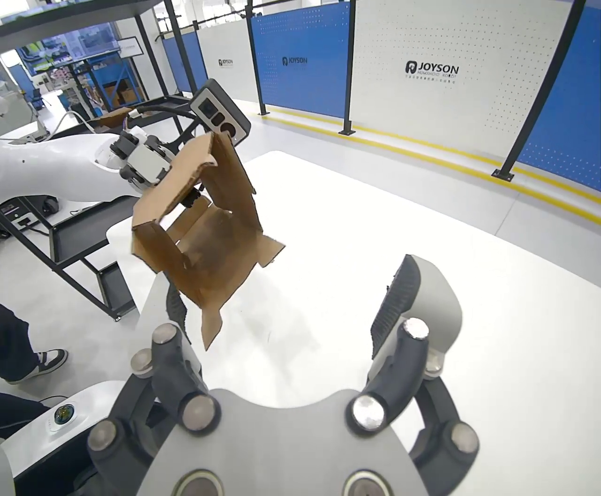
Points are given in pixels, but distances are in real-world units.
Operator: how far the spot at pixel (467, 373) from the spot at pixel (335, 236)
Robot: 30 cm
Operator: What distance separates the spot at pixel (344, 26) from the camera?
Robot: 176 cm
Operator: Work out how far the spot at pixel (467, 373) is from the camera's viewpoint.
Robot: 28 cm
Operator: Tell me the distance between the camera and the spot at pixel (338, 283).
Robot: 40 cm
Operator: Are the camera and the spot at pixel (356, 82) more than 370 cm apart? Answer yes or no.
Robot: no
Operator: How much farther than the spot at pixel (335, 236) is the spot at pixel (315, 62) from the camera?
Robot: 165 cm
Operator: What depth does the camera see the spot at pixel (379, 60) at?
Robot: 175 cm
